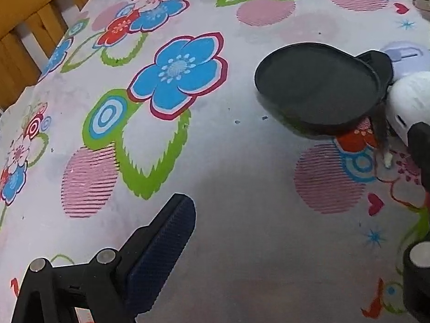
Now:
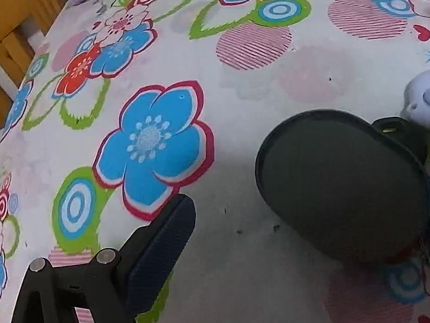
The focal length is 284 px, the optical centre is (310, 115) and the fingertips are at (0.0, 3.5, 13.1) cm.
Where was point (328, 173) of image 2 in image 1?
[305, 76]
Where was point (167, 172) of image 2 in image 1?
[189, 87]
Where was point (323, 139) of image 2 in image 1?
[304, 58]
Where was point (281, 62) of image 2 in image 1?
[284, 22]
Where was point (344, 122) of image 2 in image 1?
[322, 48]
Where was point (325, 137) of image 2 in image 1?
[306, 55]
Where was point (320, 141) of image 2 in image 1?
[302, 60]
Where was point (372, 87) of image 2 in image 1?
[350, 40]
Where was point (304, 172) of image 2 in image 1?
[288, 76]
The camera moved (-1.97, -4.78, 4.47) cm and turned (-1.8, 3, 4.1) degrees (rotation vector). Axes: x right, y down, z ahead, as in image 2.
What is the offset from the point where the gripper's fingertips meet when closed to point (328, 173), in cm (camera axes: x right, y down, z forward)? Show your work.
Match in image 1: (305, 76)
Lens distortion: small
With the camera's turn undone = (305, 76) rotated by (1.8, -3, -4.1) degrees = (287, 68)
Parallax in y = 68 - 173 = -105 px
Pixels from centre = 68 - 115 = -47 px
Depth = (focal length * move down - pixels from centre * move ahead) / parallax = (284 * (-4.78) - (-47) * 4.47) / (-105) = (-1357.52 - (-210.09)) / (-105) = -1147.43 / (-105) = 10.9 cm
Right of the camera = (x - centre x) * depth / focal length = (328 - 310) * 10.9 / 284 = 0.7 cm
Down from the camera = (y - centre y) * depth / focal length = (173 - 115) * 10.9 / 284 = 2.2 cm
From the fingertips = (right, down, depth) - fingertips = (0.7, 2.2, 10.9) - (0.0, 3.5, 13.1) = (0.7, -1.3, -2.2) cm
Between the fingers? maybe
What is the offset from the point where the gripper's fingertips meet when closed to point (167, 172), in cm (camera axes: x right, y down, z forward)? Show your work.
Match in image 1: (189, 87)
Lens distortion: too large to triangulate
Estimated depth: about 13.2 cm
Right of the camera: about -7.4 cm
Down from the camera: about 2.9 cm
From the fingertips = (right, down, depth) - fingertips = (-7.4, 2.9, 13.2) - (0.0, 3.5, 13.1) = (-7.4, -0.6, 0.1) cm
Between the fingers? no
